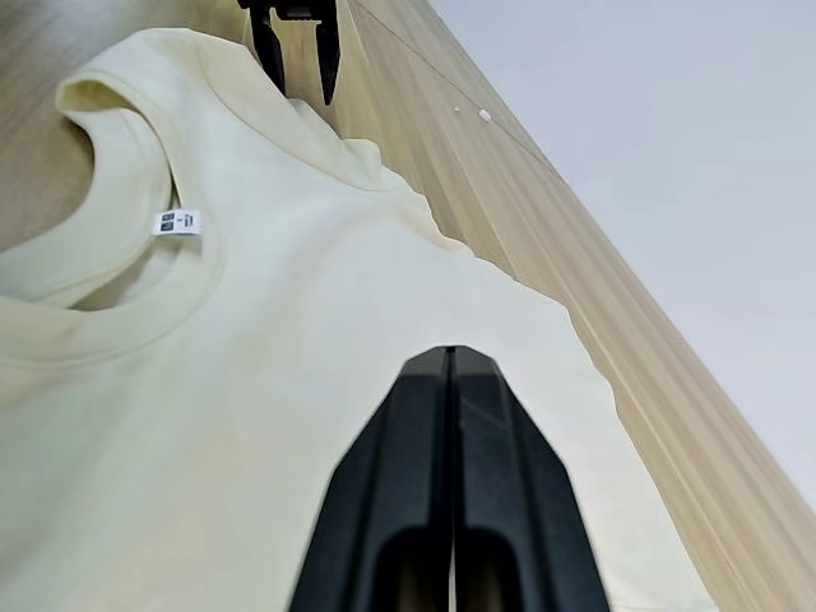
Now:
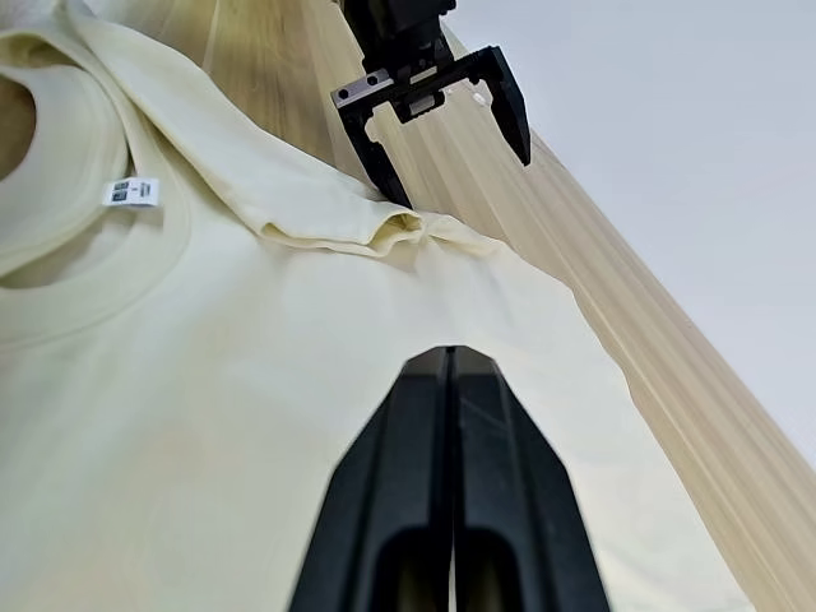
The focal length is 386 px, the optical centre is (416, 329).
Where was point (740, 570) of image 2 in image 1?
[710, 575]
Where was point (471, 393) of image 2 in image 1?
on the gripper
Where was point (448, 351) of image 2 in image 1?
on the gripper
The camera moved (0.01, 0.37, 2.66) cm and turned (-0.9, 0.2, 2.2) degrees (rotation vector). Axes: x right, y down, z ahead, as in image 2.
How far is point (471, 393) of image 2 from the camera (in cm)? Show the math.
Match in image 1: it moves with the camera, so can't triangulate
Depth by eye ≈ 7.1 cm
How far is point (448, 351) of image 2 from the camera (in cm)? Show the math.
Match in image 1: it moves with the camera, so can't triangulate
Depth by eye ≈ 8.8 cm
